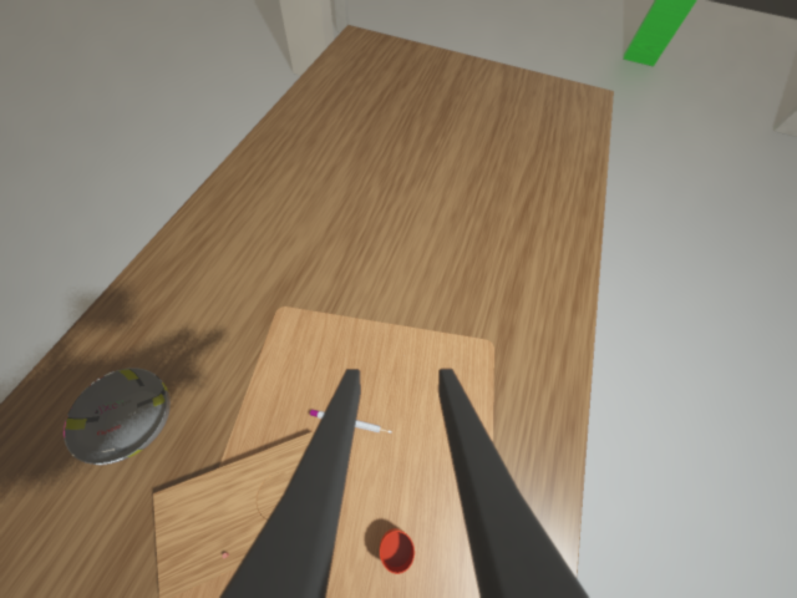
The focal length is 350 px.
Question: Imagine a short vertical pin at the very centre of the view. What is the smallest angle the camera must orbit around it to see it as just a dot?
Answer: about 29 deg

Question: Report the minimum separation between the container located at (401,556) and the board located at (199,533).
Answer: about 2 inches

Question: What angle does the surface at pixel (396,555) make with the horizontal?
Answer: about 0 deg

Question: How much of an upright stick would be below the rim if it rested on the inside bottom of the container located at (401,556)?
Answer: about 1 inch

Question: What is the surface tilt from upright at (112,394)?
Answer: about 40 deg

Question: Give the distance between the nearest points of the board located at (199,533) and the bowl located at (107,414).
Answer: about 2 inches

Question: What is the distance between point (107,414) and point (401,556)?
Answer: about 15 inches

